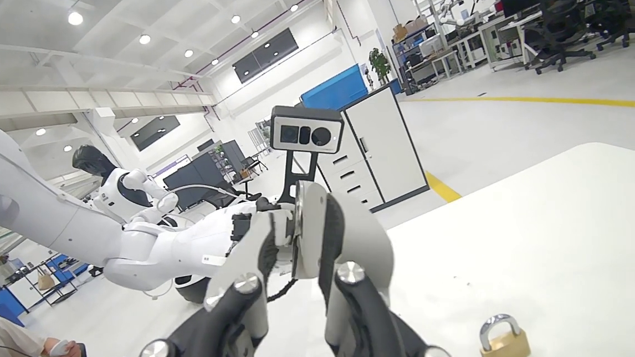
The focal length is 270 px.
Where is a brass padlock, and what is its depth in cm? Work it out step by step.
Position in the image: (505, 347)
Opposite edges: (480, 352), (523, 330)
Apparent span = sqrt((523 - 480)^2 + (352 - 330)^2) = 48 px
True span: about 4.4 cm
Distance = focal length * true span / apparent span = 270 * 4.4 / 48 = 24.8 cm
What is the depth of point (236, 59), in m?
5.97
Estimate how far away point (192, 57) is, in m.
5.84
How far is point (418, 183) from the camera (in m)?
2.13
